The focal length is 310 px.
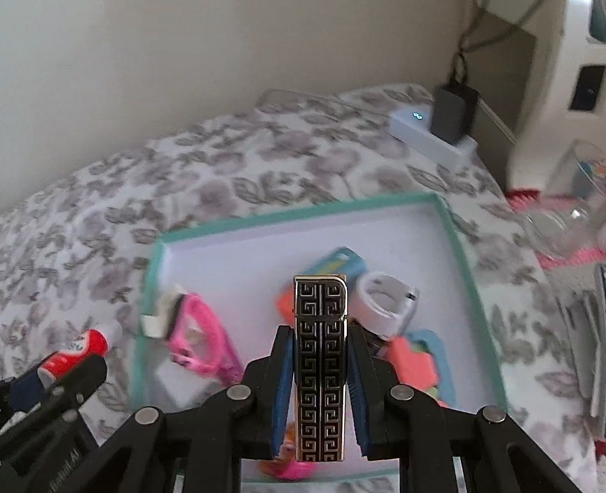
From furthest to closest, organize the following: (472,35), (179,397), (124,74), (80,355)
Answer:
(124,74) > (472,35) > (179,397) > (80,355)

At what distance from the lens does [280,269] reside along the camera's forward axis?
11.41 inches

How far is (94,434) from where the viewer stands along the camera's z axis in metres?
0.216

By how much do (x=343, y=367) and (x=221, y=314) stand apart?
0.626 feet

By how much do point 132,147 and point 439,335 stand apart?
579mm

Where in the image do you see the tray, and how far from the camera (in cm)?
[301,213], 29.5 cm

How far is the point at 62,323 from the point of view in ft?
0.983

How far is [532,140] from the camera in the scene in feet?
0.837

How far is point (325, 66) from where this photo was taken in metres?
0.456

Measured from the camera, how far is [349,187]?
0.338 m

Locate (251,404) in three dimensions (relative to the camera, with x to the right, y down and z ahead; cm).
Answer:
(-1.4, 4.1, 7.1)

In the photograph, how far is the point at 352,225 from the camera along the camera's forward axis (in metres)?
0.303

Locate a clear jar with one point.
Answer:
(563, 223)

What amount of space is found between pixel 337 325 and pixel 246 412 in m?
0.050

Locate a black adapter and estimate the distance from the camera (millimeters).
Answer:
(452,114), 286 millimeters

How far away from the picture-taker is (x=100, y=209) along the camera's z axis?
405 mm

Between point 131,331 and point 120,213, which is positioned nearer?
point 131,331

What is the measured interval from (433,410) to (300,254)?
23.6 centimetres

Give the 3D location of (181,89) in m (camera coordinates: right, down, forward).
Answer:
(-0.217, -0.277, 0.457)

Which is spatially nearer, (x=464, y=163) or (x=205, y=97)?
(x=464, y=163)
